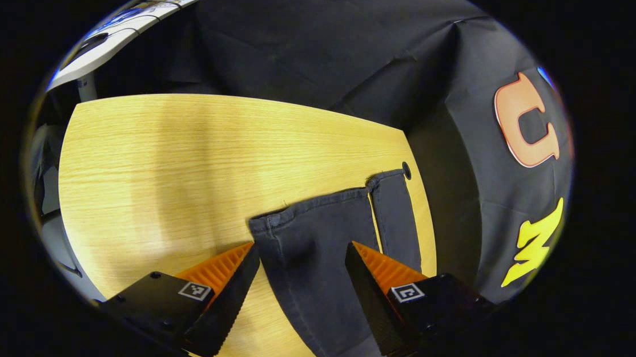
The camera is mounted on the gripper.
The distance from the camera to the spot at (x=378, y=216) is 28.6 centimeters.
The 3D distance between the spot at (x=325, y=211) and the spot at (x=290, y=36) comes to 58.9 centimeters.
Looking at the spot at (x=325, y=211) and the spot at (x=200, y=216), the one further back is the spot at (x=325, y=211).
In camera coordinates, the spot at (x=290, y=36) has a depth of 40.1 centimeters.
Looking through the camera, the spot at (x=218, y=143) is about 16.0 centimeters away.
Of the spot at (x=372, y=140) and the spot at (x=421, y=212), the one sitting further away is the spot at (x=421, y=212).
